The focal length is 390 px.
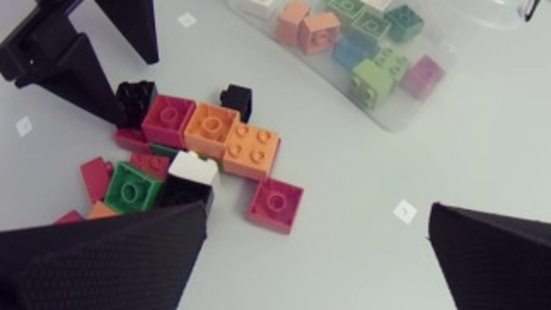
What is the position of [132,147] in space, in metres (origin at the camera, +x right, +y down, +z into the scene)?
(-0.114, -0.004, 0.294)

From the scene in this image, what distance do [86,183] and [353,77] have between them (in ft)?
0.745

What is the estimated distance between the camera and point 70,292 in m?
0.052

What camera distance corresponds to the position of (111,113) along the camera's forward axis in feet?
0.839

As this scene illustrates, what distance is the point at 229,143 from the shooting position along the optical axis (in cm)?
26.8

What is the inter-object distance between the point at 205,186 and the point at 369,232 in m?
0.127

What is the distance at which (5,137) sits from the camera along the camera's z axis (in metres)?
0.304

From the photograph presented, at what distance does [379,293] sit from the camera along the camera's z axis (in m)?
0.264

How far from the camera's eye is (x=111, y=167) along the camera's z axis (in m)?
0.272

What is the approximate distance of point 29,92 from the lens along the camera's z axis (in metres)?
0.328

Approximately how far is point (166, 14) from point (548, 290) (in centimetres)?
41.0

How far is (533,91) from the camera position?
365mm

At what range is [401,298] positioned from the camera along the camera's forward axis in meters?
0.262

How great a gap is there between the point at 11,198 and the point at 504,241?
0.348 metres

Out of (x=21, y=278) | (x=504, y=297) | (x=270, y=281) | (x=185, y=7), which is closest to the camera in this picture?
(x=21, y=278)

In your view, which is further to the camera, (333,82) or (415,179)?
(333,82)

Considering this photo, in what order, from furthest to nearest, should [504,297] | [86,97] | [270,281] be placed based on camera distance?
[270,281]
[86,97]
[504,297]

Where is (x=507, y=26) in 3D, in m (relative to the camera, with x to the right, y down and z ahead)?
(0.121, -0.066, 0.169)

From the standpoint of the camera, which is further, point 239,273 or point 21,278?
point 239,273

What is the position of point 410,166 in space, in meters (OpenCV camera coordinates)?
(0.113, 0.011, 0.315)

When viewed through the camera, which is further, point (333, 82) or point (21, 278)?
point (333, 82)

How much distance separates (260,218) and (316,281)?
0.200 feet

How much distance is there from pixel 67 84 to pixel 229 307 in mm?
185
